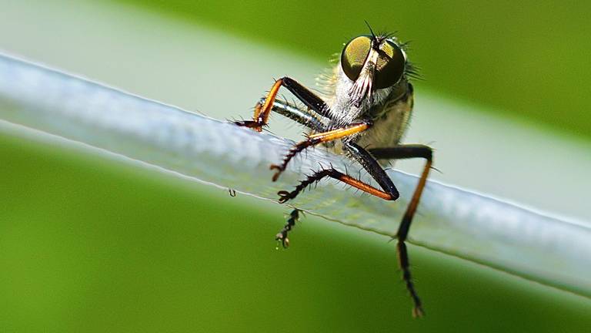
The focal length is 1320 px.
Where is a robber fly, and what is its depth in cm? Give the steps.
Location: (357, 127)
Opposite edges: (345, 44), (415, 314)
Size in the image = sqrt((415 - 345)**2 + (314 - 44)**2) = 279 px
Actual size ~ 1.5 cm
Depth = focal length * actual size / size in the image = 1320 * 1.5 / 279 = 7.1 cm
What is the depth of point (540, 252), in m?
0.06
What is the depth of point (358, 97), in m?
0.07
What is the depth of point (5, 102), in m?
0.05
